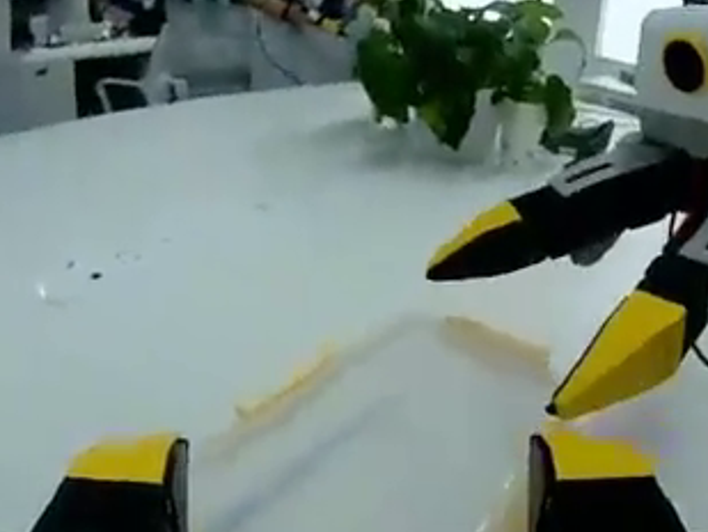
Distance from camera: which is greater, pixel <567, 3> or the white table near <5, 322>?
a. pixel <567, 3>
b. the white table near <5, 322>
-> a
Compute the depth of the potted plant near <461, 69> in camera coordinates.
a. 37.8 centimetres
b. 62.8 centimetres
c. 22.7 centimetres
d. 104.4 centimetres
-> b
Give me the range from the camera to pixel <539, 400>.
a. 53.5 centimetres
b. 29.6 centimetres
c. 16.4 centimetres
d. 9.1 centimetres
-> b
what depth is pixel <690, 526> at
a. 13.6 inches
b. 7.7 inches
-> b
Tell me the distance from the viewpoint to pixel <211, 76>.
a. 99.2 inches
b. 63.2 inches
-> a
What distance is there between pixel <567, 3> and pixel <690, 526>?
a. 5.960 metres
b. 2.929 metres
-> a
